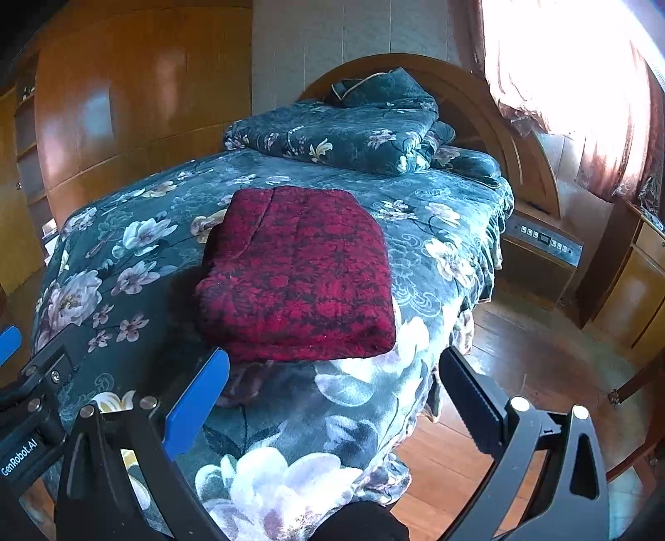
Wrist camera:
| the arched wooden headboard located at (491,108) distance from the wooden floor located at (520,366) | 50.1 inches |
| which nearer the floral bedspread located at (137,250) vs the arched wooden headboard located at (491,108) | the floral bedspread |
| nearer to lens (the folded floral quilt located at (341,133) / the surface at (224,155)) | the folded floral quilt located at (341,133) |
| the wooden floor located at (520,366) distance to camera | 29.5 inches |
